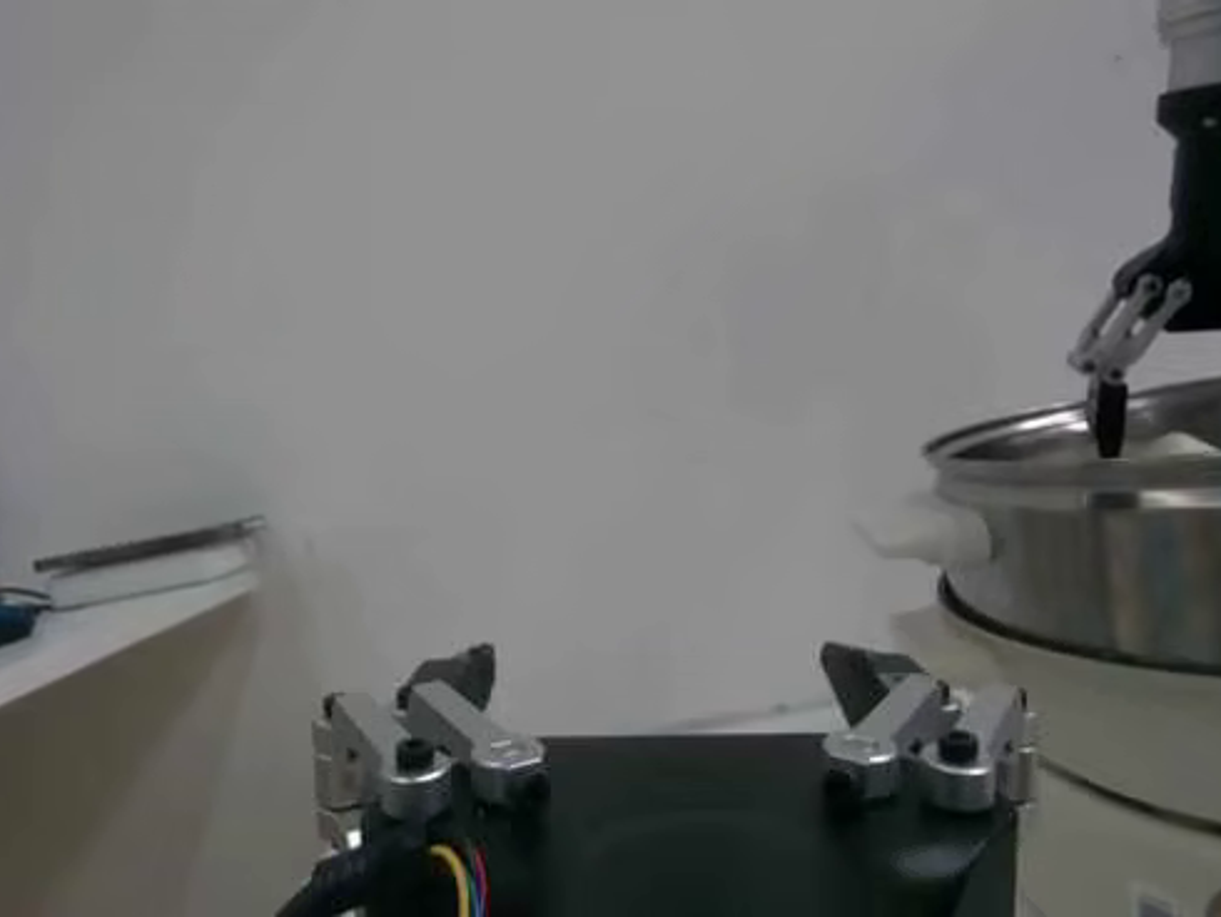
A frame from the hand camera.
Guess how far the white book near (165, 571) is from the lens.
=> The distance from the camera to the white book near (165, 571) comes out to 59.6 cm.
